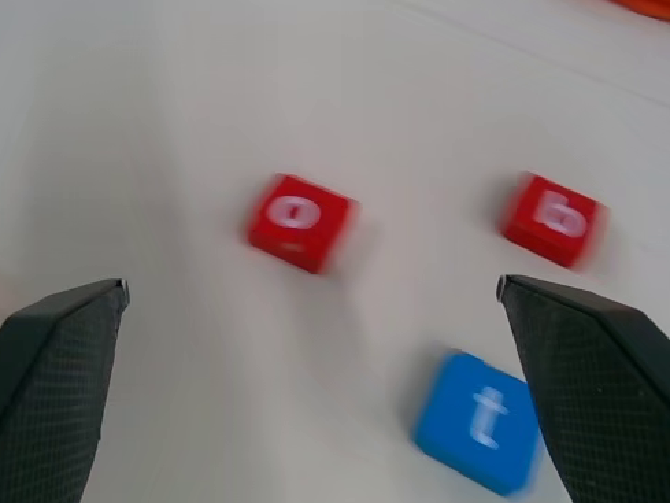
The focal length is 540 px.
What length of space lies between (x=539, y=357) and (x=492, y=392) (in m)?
0.08

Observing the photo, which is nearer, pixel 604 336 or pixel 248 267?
pixel 604 336

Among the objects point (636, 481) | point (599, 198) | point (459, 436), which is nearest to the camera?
point (636, 481)

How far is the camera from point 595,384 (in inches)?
3.00

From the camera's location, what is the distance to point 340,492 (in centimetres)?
15.2

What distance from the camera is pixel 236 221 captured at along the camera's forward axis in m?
0.20

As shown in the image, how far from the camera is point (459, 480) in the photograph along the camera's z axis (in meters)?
0.16

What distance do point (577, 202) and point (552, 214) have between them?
0.01 m

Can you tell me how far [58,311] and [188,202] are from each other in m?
0.13

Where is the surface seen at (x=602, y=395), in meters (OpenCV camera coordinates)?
(0.035, 0.019, 0.075)

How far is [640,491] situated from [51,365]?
0.07 metres

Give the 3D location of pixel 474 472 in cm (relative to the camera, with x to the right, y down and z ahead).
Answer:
(3.9, 6.2, 15.4)

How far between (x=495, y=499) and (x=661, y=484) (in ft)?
0.33

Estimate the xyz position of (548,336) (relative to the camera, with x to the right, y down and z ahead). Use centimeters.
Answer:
(3.4, 1.4, 9.0)

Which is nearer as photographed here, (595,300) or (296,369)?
(595,300)

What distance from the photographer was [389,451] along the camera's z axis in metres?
0.16

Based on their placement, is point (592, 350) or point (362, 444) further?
point (362, 444)

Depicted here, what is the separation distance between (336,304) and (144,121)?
11.9 centimetres

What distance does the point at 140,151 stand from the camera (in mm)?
218

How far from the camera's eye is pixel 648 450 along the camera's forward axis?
6.6 cm

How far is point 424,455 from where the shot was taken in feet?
0.53

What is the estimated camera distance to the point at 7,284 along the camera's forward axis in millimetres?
174

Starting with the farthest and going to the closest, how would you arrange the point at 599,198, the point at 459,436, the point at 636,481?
the point at 599,198
the point at 459,436
the point at 636,481
